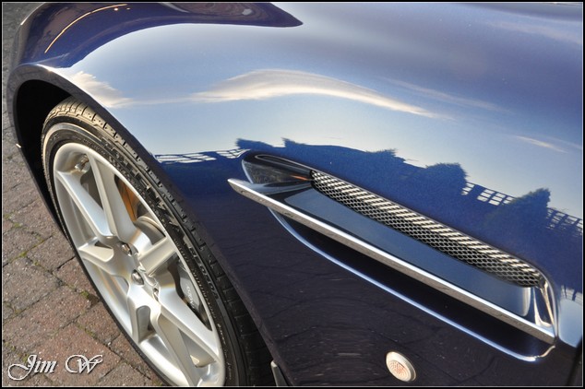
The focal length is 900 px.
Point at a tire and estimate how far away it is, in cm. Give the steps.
Position in the image: (147, 255)
Endpoints: (50, 114), (232, 383)
Span in pixels = √((232 - 50)² + (383 - 114)²) = 325 px
True span ≈ 54.3 cm
Distance = focal length × true span / span in pixels = 900 × 54.3 / 325 = 150.4 cm
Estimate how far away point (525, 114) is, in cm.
102.1
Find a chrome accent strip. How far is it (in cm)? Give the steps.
Position in the image: (394, 262)
Endpoints: (228, 182), (552, 339)
Span in pixels = √((552 - 228)² + (339 - 182)²) = 360 px
True span ≈ 43.1 cm
Distance = focal length × true span / span in pixels = 900 × 43.1 / 360 = 107.8 cm
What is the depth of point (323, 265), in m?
1.157
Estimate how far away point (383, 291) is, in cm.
110.6
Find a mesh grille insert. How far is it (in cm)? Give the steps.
Position in the image: (427, 231)
Endpoints: (311, 174), (538, 281)
Span in pixels = √((538 - 311)² + (281 - 174)²) = 251 px
True span ≈ 29.7 cm
Distance = focal length × true span / span in pixels = 900 × 29.7 / 251 = 106.5 cm
